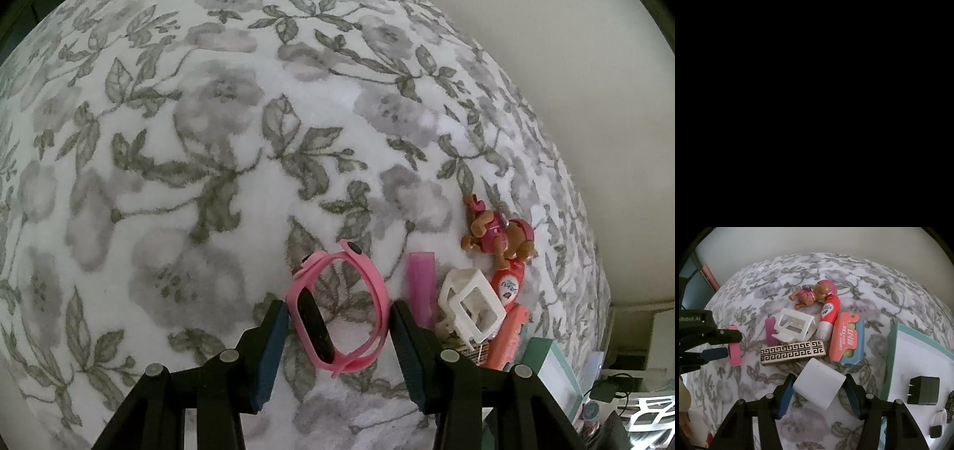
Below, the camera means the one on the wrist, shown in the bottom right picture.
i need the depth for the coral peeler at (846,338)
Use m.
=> Roughly 0.120 m.
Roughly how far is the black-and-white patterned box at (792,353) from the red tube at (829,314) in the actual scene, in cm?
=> Straight line: 7.0 cm.
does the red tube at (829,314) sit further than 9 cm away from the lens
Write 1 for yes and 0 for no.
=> 1
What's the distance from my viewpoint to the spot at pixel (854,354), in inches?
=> It's 4.5 in away.
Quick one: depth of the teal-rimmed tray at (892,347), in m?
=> Estimated at 0.108 m.
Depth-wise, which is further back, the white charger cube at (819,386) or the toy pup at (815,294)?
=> It's the toy pup.
